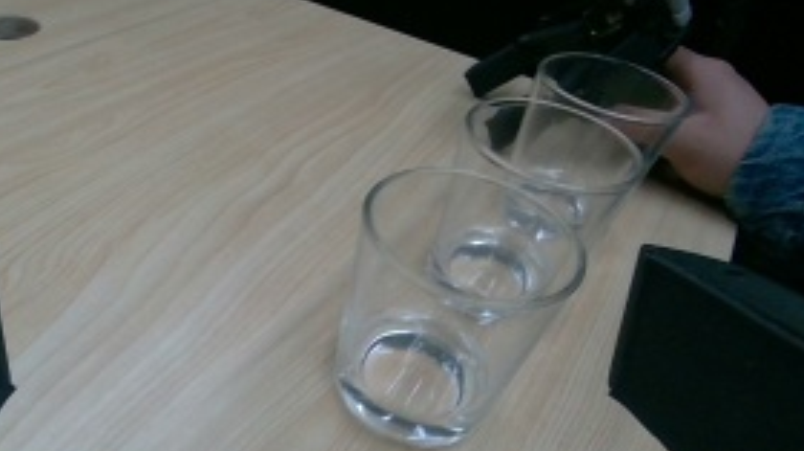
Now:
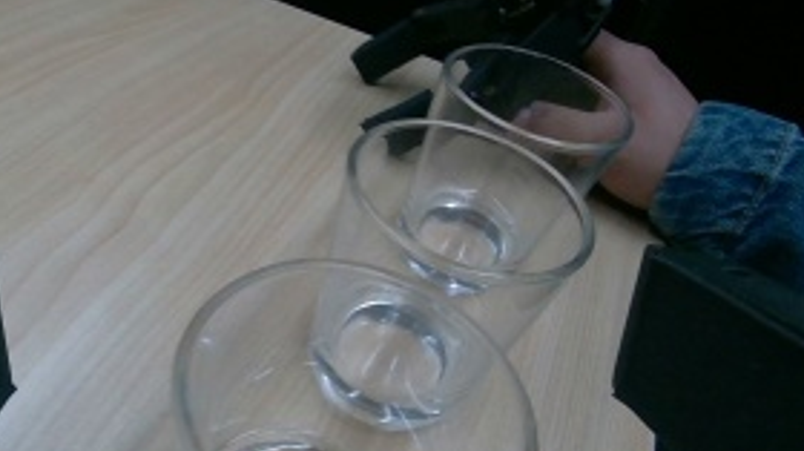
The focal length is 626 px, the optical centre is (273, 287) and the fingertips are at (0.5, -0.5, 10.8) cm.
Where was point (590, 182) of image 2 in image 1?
[657, 153]
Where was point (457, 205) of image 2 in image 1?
[546, 183]
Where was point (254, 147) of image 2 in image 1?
[384, 138]
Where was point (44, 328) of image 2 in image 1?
[228, 252]
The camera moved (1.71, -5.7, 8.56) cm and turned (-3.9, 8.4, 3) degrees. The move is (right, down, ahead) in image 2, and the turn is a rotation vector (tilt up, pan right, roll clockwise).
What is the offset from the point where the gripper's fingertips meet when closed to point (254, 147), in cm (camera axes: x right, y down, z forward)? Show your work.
Match in image 1: (384, 138)
Lens distortion: small
Corrected for the turn = (384, 138) rotated by (3.9, -8.4, -3) degrees = (283, 91)
Shift in y = 91 - 147 = -56 px
Pixels from centre = 91 - 287 = -196 px
Depth = (focal length · move down - pixels from centre · move ahead) / shift = (626 · (-5.7) - (-196) · 8.56) / (-56) = (-3568.2 - (-1677.76)) / (-56) = -1890.44 / (-56) = 33.8 cm
Right of the camera = (x - centre x) · depth / focal length = (254 - 273) · 33.8 / 626 = -1.0 cm
Down from the camera = (y - centre y) · depth / focal length = (147 - 287) · 33.8 / 626 = -7.6 cm
From the fingertips = (right, down, depth) - fingertips = (-1.0, -7.6, 33.8) - (0.5, -0.5, 10.8) = (-1.5, -7.1, 23.0) cm
Between the fingers? no
